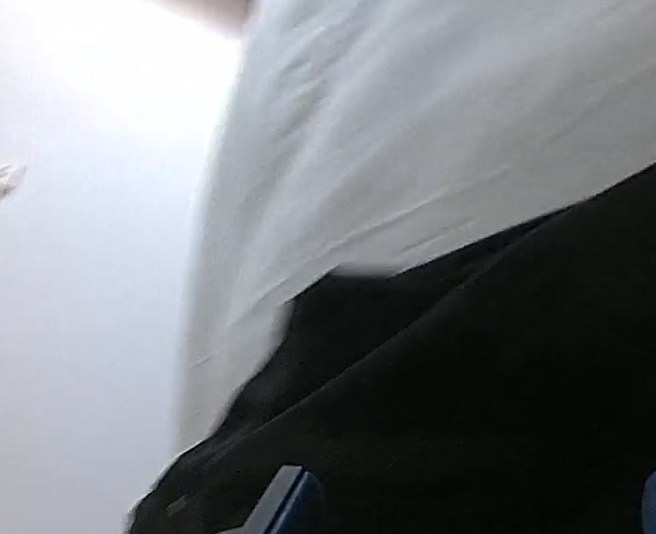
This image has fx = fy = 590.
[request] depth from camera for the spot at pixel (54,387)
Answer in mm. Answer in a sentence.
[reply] In camera coordinates, the spot at pixel (54,387) has a depth of 1252 mm.
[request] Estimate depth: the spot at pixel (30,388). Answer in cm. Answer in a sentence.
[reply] The spot at pixel (30,388) lies at roughly 122.2 cm from the camera.
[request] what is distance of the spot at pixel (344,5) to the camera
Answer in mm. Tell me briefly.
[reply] The depth of the spot at pixel (344,5) is 603 mm.
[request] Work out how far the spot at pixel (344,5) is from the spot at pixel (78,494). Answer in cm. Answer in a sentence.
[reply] In the real scene, the spot at pixel (344,5) and the spot at pixel (78,494) are separated by 108.4 cm, point to point.
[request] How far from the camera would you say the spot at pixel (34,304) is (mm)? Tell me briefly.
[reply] The spot at pixel (34,304) sits 1327 mm from the camera.
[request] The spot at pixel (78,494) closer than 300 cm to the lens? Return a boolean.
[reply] True
